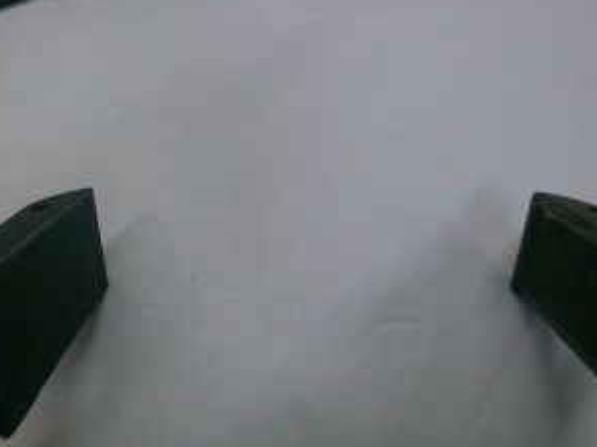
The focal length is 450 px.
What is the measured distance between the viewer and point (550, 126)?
0.122m

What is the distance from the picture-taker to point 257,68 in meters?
0.124

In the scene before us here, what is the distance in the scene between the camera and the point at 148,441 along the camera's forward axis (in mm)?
85

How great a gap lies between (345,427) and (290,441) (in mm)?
11

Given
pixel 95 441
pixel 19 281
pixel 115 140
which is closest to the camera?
pixel 19 281

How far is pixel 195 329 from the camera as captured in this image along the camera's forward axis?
94 mm

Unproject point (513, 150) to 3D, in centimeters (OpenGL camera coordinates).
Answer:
(5.6, 1.9, -11.8)

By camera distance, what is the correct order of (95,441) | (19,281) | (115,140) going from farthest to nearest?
(115,140)
(95,441)
(19,281)

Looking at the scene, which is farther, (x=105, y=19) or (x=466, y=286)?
(x=105, y=19)

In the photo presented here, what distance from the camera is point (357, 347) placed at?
9.5cm

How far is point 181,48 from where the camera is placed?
0.125 metres

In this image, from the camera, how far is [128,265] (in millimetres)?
99

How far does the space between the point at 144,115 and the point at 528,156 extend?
101 mm

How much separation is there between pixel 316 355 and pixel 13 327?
0.056 meters

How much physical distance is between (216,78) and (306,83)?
0.025 meters

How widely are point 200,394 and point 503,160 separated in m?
0.093

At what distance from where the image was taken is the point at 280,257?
10.2 cm

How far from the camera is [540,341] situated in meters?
0.097

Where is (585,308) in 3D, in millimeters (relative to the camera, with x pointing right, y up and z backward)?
(46, -14, -73)

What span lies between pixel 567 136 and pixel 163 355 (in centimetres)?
11.6

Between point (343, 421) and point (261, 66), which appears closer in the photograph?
point (343, 421)

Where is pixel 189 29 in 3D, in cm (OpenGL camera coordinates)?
(-3.2, 5.7, -12.8)

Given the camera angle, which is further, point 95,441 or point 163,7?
point 163,7
